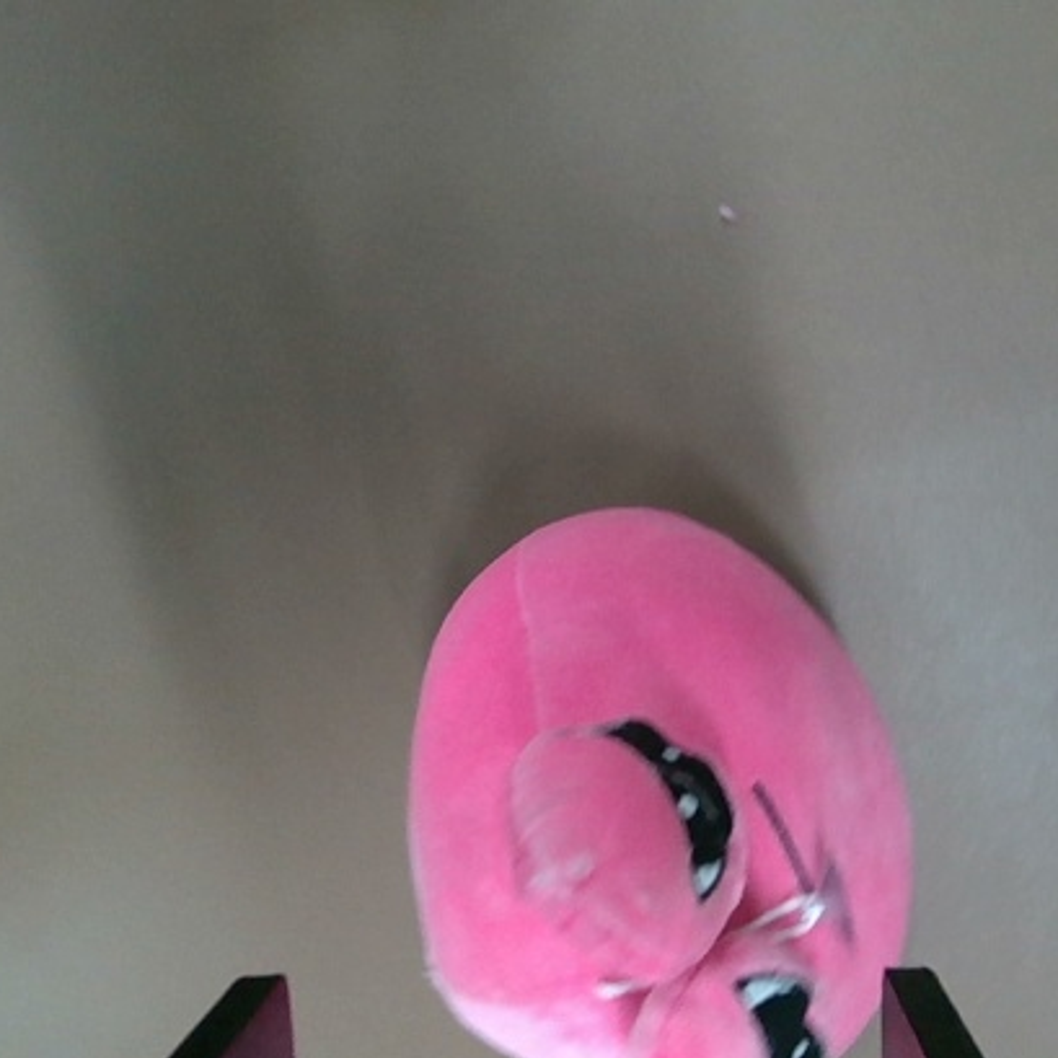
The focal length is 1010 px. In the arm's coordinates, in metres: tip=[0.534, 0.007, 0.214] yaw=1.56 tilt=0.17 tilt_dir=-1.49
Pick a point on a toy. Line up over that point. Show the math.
Toy: pixel (663, 839)
Spot straight below the gripper: (615, 933)
Gap right in the picture ≈ 0.007 m
Gap up in the picture ≈ 0.014 m
Picture right, in the arm's axes = (cos(yaw), sin(yaw)) = (cos(1.56), sin(1.56)) = (0.011, 1.000)
Picture up, in the arm's axes = (-sin(yaw), cos(yaw)) = (-1.000, 0.011)
Move = gap right × picture right + gap up × picture up = 0.007 × (0.011, 1.000) + 0.014 × (-1.000, 0.011) = (-0.014, 0.007) m
Goal = tip + move = (0.534, 0.007) + (-0.014, 0.007) = (0.520, 0.014) m
Length of the move = √((-0.014)² + 0.007²) = 0.016 m
Lined up to begin with (within 0.02 m)? 0.016 < 0.02, so yes
